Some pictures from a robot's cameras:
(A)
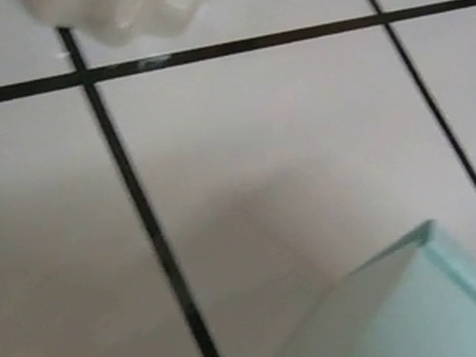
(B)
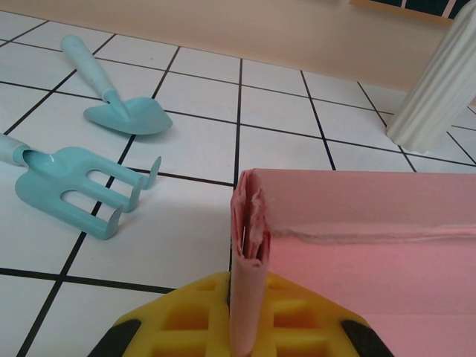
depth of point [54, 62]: 35.2cm
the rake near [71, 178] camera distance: 21.6cm
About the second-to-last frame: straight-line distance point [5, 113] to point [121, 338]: 5.8cm
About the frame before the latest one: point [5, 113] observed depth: 14.9cm
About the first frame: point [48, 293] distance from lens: 13.5cm
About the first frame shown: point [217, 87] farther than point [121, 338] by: 3.6cm
